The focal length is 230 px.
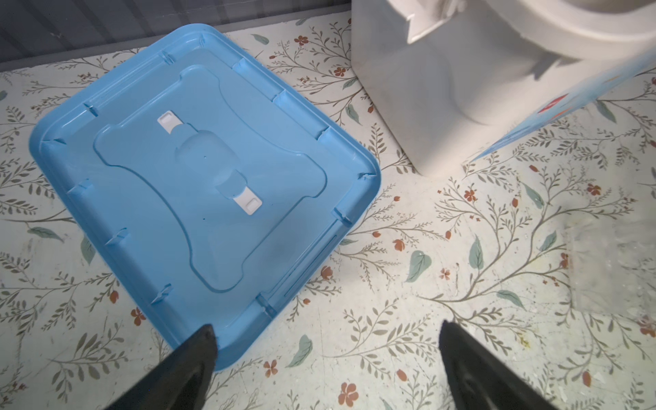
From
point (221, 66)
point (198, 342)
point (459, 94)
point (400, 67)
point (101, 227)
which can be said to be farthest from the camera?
point (221, 66)

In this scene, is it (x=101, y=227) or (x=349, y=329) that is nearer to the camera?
(x=349, y=329)

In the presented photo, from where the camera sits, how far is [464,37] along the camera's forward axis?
0.427 ft

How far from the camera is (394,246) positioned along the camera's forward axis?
0.232 meters

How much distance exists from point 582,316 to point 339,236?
0.233 metres

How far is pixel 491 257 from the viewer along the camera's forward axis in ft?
0.751

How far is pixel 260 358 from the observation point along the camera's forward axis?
200 mm

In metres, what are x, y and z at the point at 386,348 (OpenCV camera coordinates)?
(0.051, 0.118, 0.203)

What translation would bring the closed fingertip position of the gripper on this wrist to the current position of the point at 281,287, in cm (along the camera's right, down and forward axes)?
(-4.3, 2.0, 11.9)

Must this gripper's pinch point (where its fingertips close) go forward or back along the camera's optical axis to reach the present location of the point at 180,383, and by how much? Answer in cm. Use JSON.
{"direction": "back", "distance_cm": 2.2}

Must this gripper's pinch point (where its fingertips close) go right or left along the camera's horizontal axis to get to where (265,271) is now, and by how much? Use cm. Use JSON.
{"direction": "left", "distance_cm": 5.9}

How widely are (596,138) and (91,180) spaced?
0.577 m

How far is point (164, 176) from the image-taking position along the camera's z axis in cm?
24.9

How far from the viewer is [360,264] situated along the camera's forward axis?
22.6 cm

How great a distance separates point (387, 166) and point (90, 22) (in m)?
0.448

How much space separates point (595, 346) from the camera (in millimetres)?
204

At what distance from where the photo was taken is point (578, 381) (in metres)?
0.196

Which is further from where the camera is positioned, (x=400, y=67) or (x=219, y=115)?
(x=219, y=115)

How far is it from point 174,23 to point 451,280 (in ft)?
1.616

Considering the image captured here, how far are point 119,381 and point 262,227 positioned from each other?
0.166 m

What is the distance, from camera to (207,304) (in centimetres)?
20.9

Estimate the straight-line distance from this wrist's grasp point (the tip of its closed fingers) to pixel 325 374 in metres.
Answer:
0.133

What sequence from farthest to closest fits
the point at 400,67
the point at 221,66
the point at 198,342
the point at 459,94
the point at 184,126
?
the point at 221,66
the point at 184,126
the point at 400,67
the point at 459,94
the point at 198,342

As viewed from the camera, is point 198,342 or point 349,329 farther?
point 349,329

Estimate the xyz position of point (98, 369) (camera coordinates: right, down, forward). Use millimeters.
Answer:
(-197, 131, 197)

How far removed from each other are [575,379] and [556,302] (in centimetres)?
5.7

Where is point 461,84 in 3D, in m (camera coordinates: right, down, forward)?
(0.085, -0.072, 0.148)
